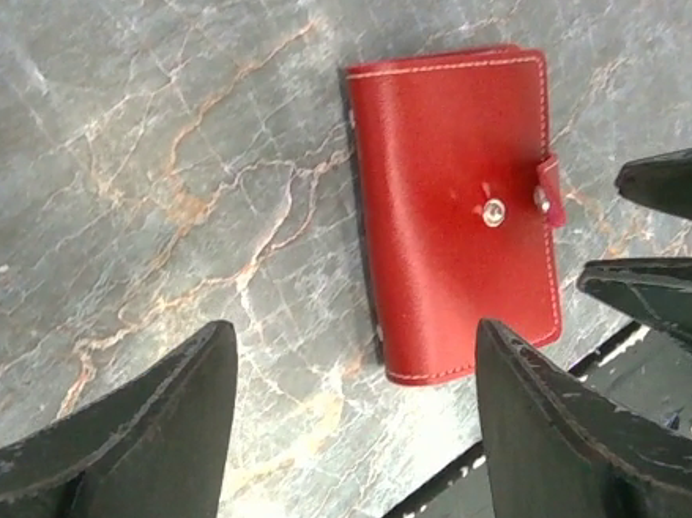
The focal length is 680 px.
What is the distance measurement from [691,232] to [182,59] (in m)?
0.283

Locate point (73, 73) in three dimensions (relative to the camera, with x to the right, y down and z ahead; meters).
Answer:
(-0.067, -0.046, 0.169)

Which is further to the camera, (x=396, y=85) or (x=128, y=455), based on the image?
(x=396, y=85)

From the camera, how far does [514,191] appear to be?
0.764 feet

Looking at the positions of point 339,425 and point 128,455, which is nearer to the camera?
point 128,455

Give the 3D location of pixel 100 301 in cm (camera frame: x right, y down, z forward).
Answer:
(-6.5, 1.1, 18.1)

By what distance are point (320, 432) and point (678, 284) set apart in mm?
123

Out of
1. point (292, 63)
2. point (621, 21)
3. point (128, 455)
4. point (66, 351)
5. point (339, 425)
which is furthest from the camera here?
point (621, 21)

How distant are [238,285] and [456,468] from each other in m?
0.130

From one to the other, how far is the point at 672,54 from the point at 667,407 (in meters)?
0.182

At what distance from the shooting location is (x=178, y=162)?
0.188m

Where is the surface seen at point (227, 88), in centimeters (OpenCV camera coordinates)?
(-3.3, -4.8, 19.2)

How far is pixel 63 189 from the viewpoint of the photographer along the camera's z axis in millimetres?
172

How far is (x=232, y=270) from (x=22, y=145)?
65 millimetres

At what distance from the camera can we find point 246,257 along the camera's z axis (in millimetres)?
204

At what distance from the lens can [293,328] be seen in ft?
0.714

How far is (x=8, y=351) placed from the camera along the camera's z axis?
0.171 meters

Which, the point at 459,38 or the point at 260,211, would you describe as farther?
the point at 459,38

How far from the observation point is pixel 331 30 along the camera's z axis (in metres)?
0.209

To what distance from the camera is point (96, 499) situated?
0.071 m

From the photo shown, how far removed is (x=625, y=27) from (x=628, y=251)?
0.102m

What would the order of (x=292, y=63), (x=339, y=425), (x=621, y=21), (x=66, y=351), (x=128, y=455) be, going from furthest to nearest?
1. (x=621, y=21)
2. (x=339, y=425)
3. (x=292, y=63)
4. (x=66, y=351)
5. (x=128, y=455)

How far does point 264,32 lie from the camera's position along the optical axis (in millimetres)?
196
